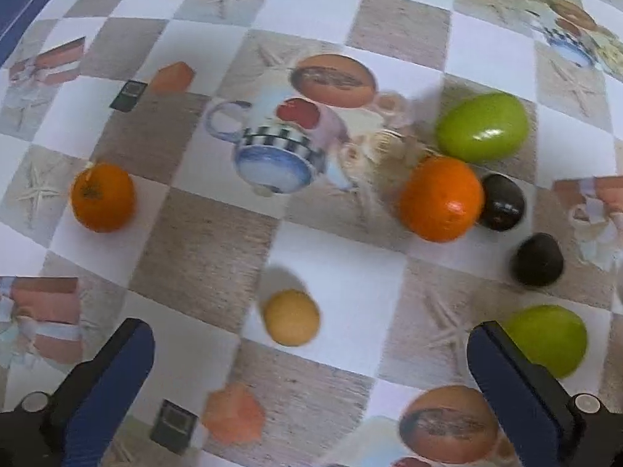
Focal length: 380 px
Q1. Is the small yellow fruit at (292, 317)'s width under 0.4 in? True or false?
A1. False.

Q2. I want to know how far the small yellow fruit at (292, 317) is from the camera.
A2. About 6.1 in.

Q3. Any idea how far the green fruit at (548, 334) is from the small yellow fruit at (292, 317)?
A3. About 4.4 in.

